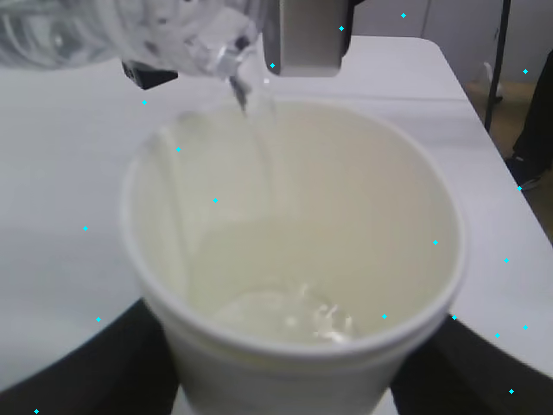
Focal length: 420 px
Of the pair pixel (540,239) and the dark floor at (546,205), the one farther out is the dark floor at (546,205).
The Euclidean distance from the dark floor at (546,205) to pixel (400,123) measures 119.8 centimetres.
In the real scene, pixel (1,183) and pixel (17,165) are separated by 2.2 centimetres, point to point.
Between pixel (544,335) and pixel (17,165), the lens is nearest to pixel (544,335).
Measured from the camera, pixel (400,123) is 35.7 centimetres away.
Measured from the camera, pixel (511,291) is 22.3 centimetres away.
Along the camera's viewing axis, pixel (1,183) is 29.4 centimetres out.
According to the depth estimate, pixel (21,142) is 33.6 centimetres from the camera.
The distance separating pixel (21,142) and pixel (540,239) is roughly 37.1 centimetres.
